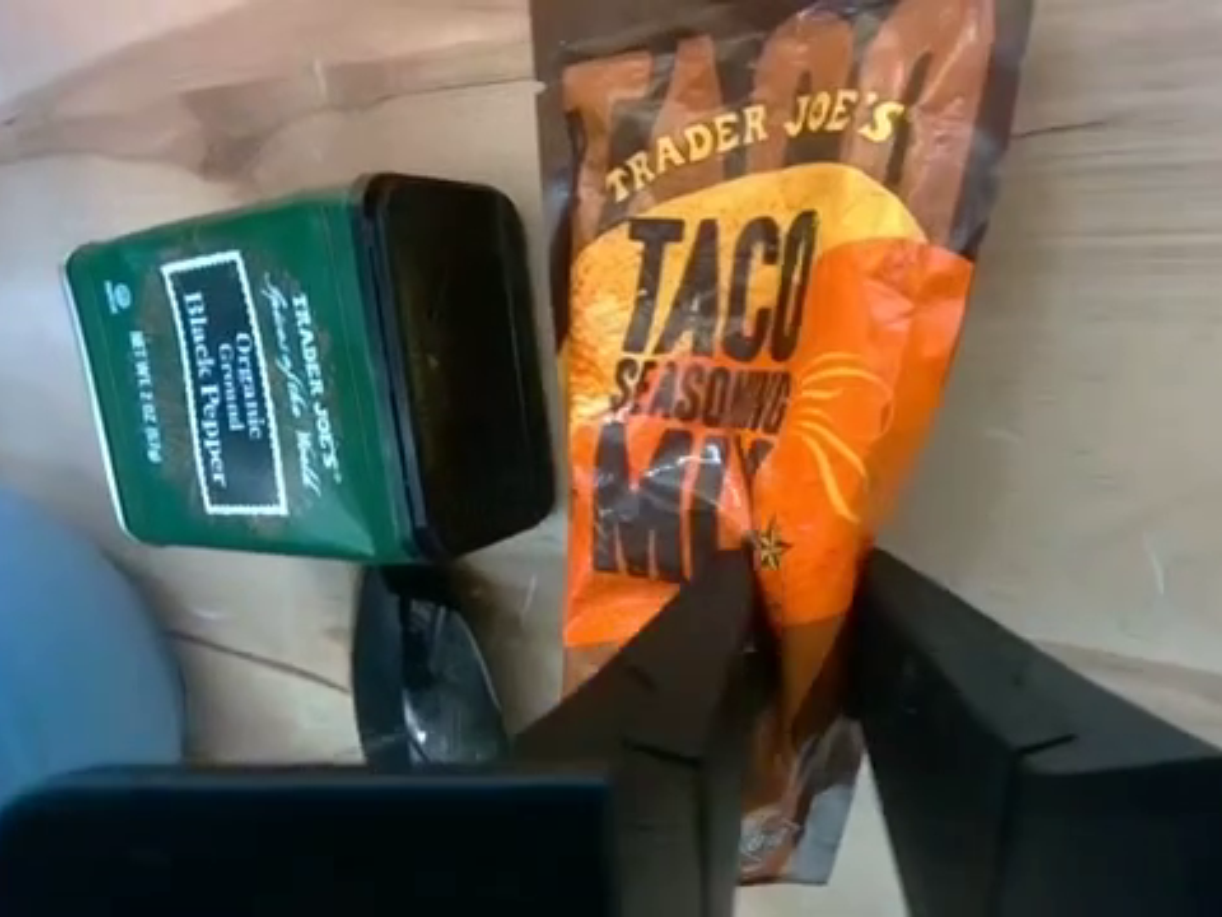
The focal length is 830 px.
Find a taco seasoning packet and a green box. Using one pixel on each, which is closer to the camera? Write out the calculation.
Taco seasoning packet: pixel (777, 131), depth ≈ 9.6 cm
Green box: pixel (309, 334), depth ≈ 12.9 cm
Comparison: 9.6 < 12.9
Answer: taco seasoning packet
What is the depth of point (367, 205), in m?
0.12
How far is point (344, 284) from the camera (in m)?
0.12
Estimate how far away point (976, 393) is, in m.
0.12
